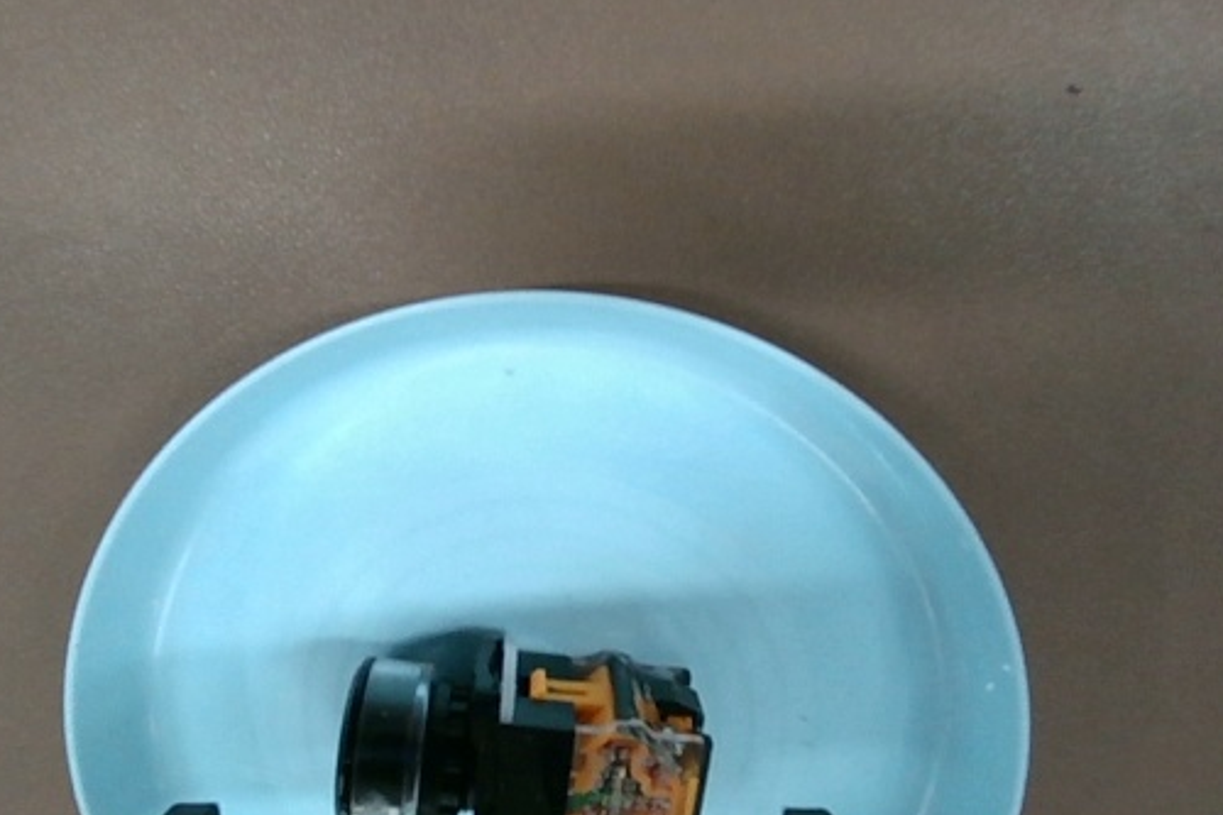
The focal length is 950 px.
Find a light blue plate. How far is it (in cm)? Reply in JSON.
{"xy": [571, 471], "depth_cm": 17.7}
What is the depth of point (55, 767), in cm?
20.9
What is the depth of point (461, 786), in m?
0.171
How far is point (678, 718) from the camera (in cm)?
17.7
